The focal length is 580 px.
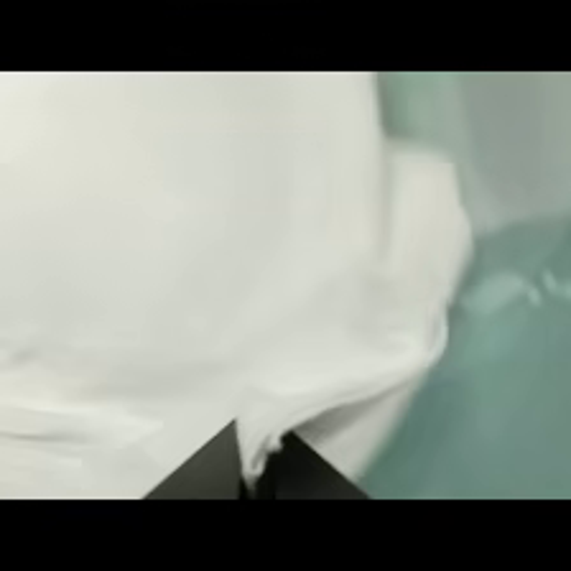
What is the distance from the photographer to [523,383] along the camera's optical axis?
0.209 metres

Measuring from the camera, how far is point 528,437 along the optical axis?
0.701 feet

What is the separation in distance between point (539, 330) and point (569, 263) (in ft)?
0.083

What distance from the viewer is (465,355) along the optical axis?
220 millimetres

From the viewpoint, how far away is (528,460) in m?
0.216

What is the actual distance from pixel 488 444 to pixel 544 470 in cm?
2.0

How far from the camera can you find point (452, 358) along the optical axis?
0.734ft

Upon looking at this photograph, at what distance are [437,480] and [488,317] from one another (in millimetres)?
75

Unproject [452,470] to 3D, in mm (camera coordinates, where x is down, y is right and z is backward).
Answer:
(62, 83, -237)

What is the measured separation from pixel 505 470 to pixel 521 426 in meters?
0.020

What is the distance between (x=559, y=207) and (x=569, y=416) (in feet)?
0.239

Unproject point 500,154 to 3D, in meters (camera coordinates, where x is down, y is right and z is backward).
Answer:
(-0.052, 0.081, -0.188)

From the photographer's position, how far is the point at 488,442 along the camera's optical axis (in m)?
0.224

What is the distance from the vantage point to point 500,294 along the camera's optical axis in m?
0.206

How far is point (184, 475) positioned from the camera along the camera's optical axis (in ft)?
0.471

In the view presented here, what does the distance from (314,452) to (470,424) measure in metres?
0.096

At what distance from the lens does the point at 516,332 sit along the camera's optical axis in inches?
8.09

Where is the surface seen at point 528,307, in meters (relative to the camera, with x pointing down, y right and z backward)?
(-0.003, 0.096, -0.200)
